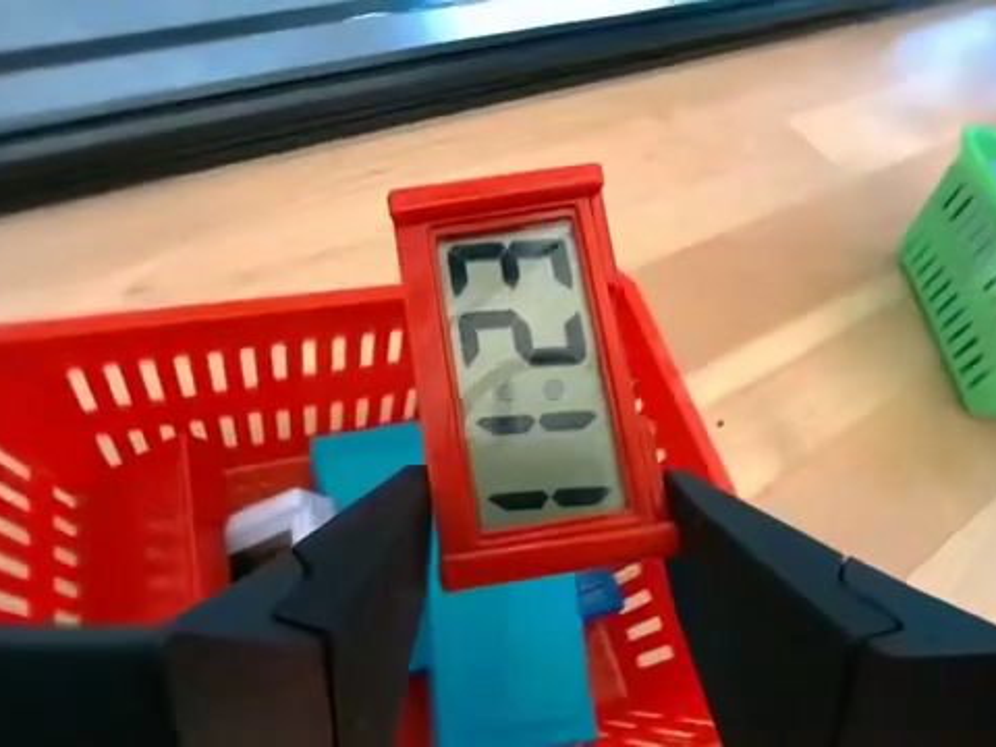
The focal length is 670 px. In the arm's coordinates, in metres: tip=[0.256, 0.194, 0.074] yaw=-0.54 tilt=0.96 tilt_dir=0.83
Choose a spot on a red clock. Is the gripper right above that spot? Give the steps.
Red clock: pixel (532, 374)
Going straight down, the gripper lands at: (543, 497)
Error right in the picture ≈ -0.008 m
Error up in the picture ≈ 0.011 m
Picture right, in the arm's axes = (cos(yaw), sin(yaw)) = (cos(-0.54), sin(-0.54)) = (0.858, -0.514)
Picture up, in the arm's axes = (-sin(yaw), cos(yaw)) = (0.514, 0.858)
Move = error right × picture right + error up × picture up = -0.008 × (0.858, -0.514) + 0.011 × (0.514, 0.858) = (-0.001, 0.014) m
Target = tip + move = (0.256, 0.194) + (-0.001, 0.014) = (0.255, 0.208) m
Distance to move = √((-0.001)² + 0.014²) = 0.014 m
Lined up (within 0.02 m)? 0.014 < 0.02, so yes
